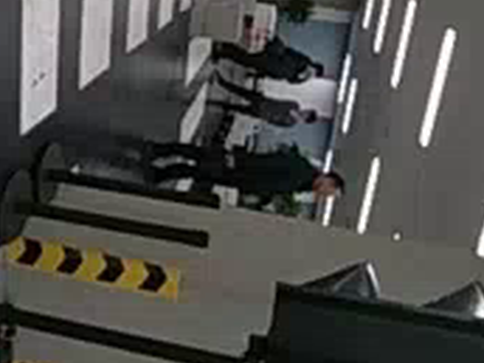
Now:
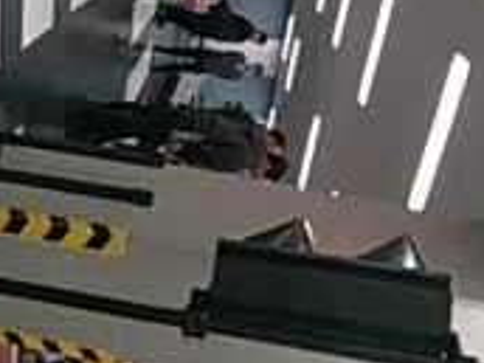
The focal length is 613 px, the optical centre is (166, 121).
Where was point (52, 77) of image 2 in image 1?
[108, 117]
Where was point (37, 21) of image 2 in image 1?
[95, 61]
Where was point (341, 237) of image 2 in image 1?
[407, 283]
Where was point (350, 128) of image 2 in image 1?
[412, 170]
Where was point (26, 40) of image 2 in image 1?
[84, 81]
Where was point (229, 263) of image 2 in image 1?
[290, 308]
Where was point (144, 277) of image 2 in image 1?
[200, 321]
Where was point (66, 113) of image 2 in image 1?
[121, 153]
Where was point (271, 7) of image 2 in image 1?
[326, 47]
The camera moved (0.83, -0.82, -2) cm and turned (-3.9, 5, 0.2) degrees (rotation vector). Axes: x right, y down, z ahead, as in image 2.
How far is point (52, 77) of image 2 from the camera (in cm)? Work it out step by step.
Same point in image 1: (108, 117)
Lens distortion: small
Corrected for the turn = (108, 117) rotated by (3.9, -5, -0.2) degrees = (53, 75)
Disparity in y = 75 - 77 = -2 px, too small to triangulate
Estimated depth ≈ 401.5 cm
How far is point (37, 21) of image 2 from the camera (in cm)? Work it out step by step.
Same point in image 1: (95, 61)
Lens distortion: small
Corrected for the turn = (95, 61) rotated by (3.9, -5, -0.2) degrees = (39, 18)
Disparity in y = 18 - 21 = -3 px, too small to triangulate
Estimated depth ≈ 354.8 cm
